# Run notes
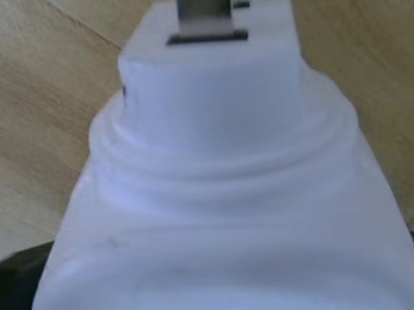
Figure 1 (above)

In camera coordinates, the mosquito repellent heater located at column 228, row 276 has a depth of 2.3 in.
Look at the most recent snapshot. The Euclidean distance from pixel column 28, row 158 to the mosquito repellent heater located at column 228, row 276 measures 2.4 in.
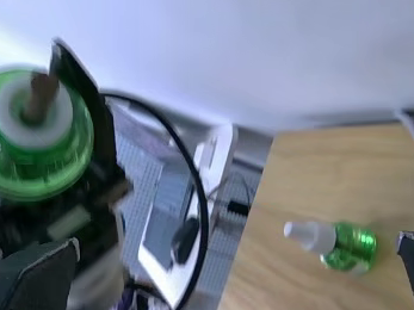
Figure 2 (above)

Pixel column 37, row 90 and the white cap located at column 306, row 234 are 11.9 in apart.
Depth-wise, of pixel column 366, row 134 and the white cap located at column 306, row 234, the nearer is the white cap located at column 306, row 234.
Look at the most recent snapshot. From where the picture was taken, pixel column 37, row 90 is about 6.2 in away.
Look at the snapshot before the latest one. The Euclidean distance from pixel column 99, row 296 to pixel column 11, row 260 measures 1.1 in.
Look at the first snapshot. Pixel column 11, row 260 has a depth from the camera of 3.1 in.
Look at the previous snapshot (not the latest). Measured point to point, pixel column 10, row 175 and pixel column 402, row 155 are 3.3 in apart.
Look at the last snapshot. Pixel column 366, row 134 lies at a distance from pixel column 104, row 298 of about 13.3 in.
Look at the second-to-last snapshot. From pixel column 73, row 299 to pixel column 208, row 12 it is 1.6 in.
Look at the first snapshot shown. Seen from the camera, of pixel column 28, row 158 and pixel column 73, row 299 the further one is pixel column 28, row 158.
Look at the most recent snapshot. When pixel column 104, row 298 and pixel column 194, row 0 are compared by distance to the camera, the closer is pixel column 104, row 298.
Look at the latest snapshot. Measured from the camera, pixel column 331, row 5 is 9.9 in away.
